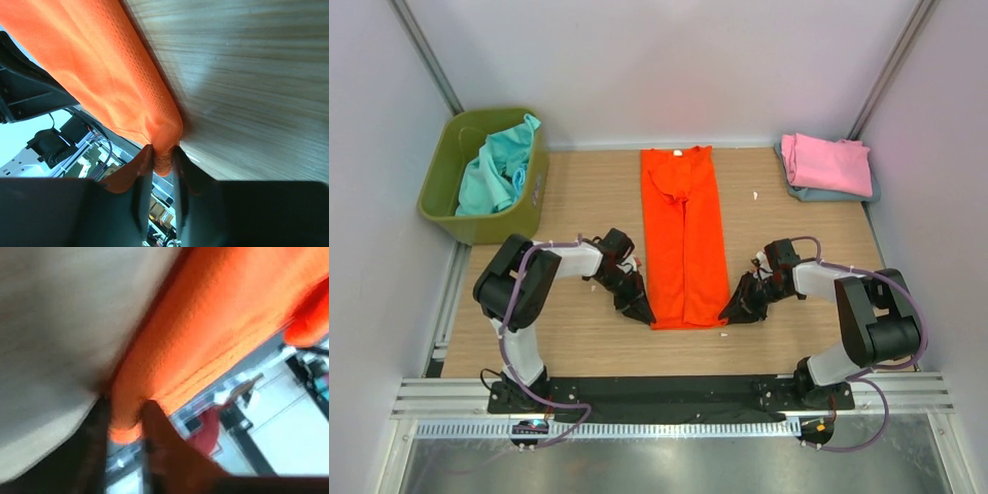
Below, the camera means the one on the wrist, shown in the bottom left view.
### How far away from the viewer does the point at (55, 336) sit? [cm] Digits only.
7.3

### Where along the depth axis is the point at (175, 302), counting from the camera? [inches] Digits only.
3.6

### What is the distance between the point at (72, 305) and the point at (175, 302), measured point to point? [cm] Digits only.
3.0

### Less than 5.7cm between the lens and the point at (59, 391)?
no

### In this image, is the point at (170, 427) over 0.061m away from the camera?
yes

